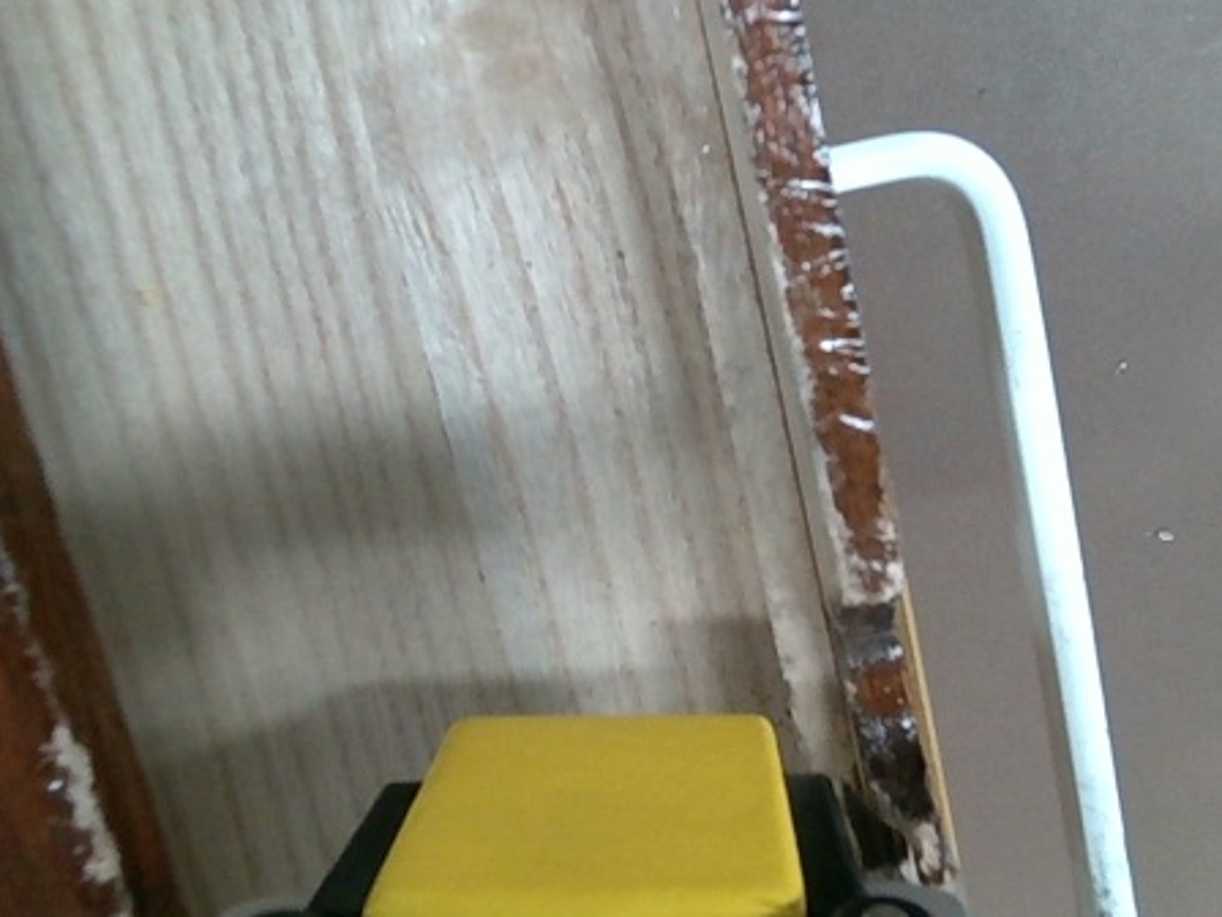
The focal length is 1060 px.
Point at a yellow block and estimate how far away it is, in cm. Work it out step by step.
Pixel: (587, 901)
Endpoints: (366, 906), (803, 906)
Size in pixels = 803 - 366 = 437 px
Real size: about 4.9 cm
Depth = focal length * real size / size in pixels = 1060 * 4.9 / 437 = 11.9 cm
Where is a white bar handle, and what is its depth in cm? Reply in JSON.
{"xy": [926, 154], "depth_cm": 16.6}
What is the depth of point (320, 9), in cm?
19.0
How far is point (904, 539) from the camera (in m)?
0.329
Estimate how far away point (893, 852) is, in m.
0.159
